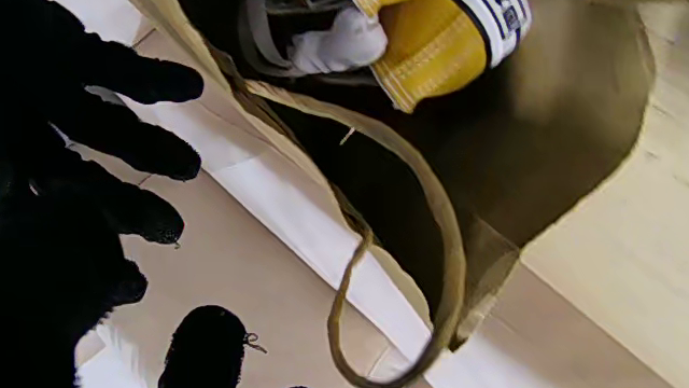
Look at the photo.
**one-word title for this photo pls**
Unpacking

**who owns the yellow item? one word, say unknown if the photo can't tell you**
Unknown

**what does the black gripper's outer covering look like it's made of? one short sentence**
It looks like a dark, fuzzy fabric with a few loose threads.

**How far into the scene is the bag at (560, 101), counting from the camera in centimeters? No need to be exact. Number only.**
29

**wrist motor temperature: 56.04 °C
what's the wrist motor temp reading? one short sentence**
The wrist motor temperature reads 56.04 °C.

